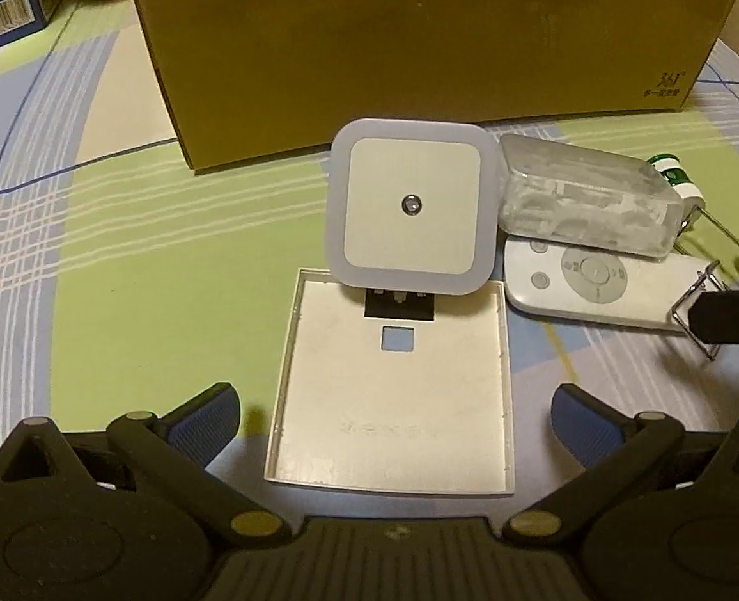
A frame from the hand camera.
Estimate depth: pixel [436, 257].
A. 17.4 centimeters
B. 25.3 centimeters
A. 17.4 centimeters
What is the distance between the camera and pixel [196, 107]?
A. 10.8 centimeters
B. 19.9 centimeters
B. 19.9 centimeters
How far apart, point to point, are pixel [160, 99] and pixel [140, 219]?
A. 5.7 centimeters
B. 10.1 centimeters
B. 10.1 centimeters
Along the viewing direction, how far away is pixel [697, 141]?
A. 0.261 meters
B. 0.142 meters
A. 0.261 meters
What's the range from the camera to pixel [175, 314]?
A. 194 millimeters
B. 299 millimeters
A. 194 millimeters
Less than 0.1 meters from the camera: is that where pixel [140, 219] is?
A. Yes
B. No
B. No
